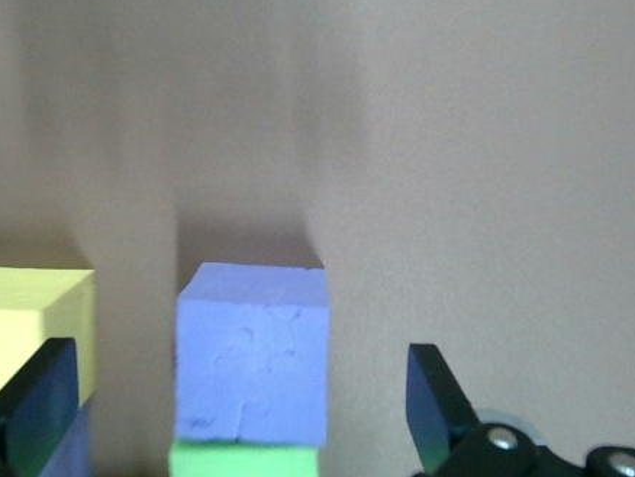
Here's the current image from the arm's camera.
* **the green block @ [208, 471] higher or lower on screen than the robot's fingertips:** lower
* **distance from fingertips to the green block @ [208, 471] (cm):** 8.2
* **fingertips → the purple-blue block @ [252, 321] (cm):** 5.3
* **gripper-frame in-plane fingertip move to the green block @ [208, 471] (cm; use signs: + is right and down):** [-1.7, 6.4]
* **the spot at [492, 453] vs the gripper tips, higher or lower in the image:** lower
